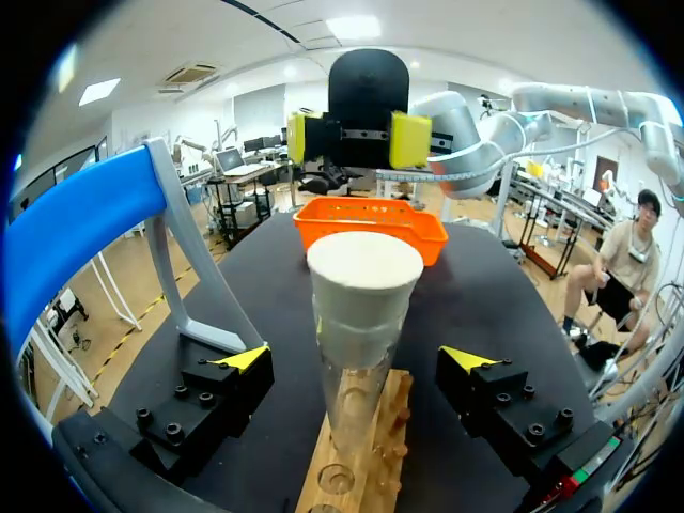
depth to the spot at pixel column 420, row 392 - 0.2 m
farther object (the spot at pixel column 255, row 257 | the spot at pixel column 519, row 211) - the spot at pixel column 519, row 211
the spot at pixel column 527, row 314 distance from viewpoint - 0.3 m
distance camera to the spot at pixel column 327, row 181 - 2.0 m
depth to the spot at pixel column 188, row 189 - 3.7 m
